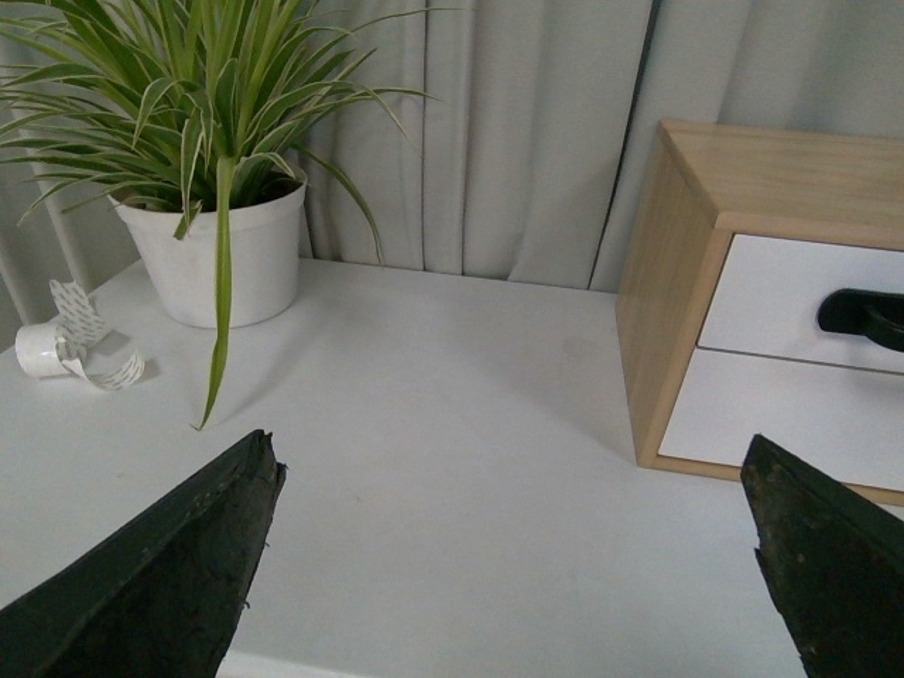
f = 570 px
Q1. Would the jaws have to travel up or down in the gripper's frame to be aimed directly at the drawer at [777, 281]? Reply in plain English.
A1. To aim directly at the drawer at [777, 281], the end effector must shift, in its own frame, down.

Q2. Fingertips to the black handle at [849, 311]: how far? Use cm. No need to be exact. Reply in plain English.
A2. Approximately 33 cm.

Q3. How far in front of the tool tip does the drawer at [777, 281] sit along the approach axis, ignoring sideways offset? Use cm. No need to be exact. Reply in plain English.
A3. 23 cm ahead.

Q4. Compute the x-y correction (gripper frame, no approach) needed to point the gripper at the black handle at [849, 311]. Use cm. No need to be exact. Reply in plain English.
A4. Move the gripper 23 cm to the right and 8 cm down.

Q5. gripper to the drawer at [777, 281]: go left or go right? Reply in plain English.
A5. That's right.

